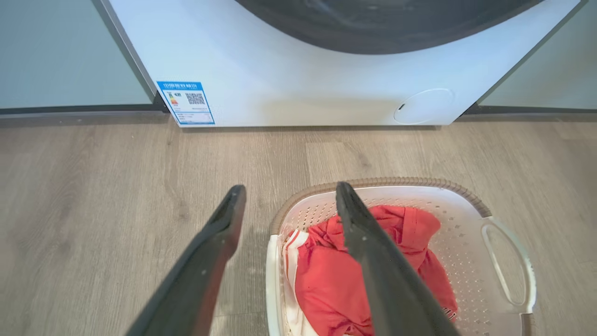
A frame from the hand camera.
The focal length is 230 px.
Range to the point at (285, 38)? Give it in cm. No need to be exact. 29 cm
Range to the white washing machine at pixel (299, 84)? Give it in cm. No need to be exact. 37 cm
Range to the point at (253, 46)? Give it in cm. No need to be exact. 30 cm
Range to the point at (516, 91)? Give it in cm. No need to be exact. 46 cm
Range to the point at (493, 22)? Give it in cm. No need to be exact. 25 cm
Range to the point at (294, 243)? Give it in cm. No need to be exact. 35 cm
